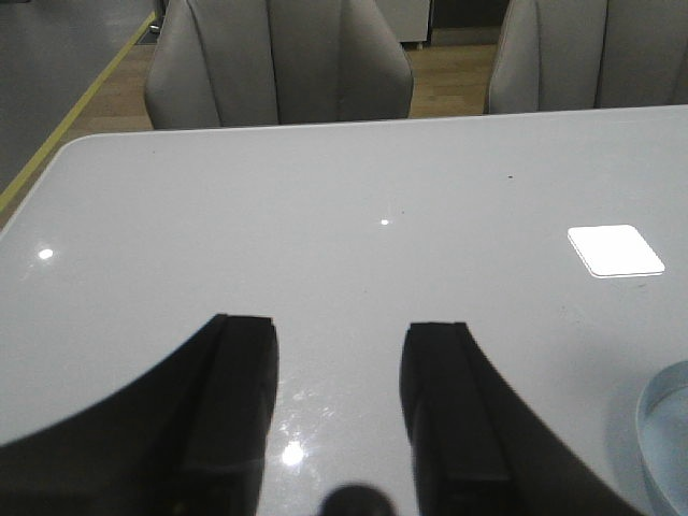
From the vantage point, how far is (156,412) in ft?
0.26

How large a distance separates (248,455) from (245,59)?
1029 millimetres

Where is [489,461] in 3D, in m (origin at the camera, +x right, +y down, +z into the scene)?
(0.020, 0.032, 0.074)

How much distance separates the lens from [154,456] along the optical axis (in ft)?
0.23

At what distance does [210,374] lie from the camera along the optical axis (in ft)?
0.31

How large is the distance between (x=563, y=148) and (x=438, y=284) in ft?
1.15

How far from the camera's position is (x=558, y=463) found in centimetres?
7.4

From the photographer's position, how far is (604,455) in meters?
0.39

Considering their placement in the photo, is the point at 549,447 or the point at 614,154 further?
the point at 614,154

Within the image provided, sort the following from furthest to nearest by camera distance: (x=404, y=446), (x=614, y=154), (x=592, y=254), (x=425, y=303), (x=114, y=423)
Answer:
(x=614, y=154)
(x=592, y=254)
(x=425, y=303)
(x=404, y=446)
(x=114, y=423)

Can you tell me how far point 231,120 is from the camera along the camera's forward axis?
1.04 m

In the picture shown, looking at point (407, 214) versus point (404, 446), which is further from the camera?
point (407, 214)

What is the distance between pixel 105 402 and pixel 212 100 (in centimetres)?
99.7

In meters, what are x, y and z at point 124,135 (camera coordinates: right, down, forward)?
(-0.342, -0.152, 0.821)

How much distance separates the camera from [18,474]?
2.39 inches

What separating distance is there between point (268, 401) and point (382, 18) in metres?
1.00

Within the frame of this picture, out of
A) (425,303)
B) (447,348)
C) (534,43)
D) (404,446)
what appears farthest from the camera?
(534,43)

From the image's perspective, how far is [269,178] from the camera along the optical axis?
2.340 ft

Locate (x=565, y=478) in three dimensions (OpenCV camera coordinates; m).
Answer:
(0.029, 0.032, 0.070)

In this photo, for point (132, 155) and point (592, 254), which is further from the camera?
point (132, 155)

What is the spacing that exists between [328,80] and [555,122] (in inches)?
17.30

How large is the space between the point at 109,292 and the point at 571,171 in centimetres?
58.5

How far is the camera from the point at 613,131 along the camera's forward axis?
791 millimetres
